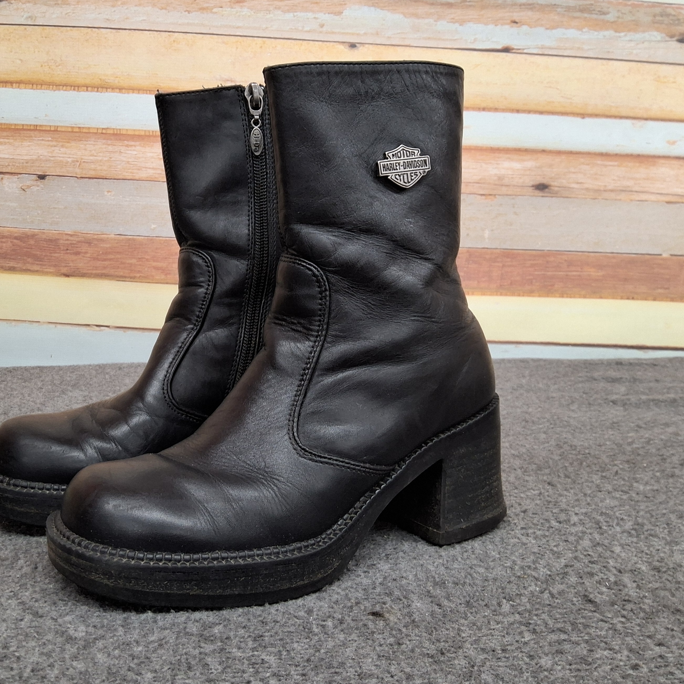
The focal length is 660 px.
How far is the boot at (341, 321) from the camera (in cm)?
34.2
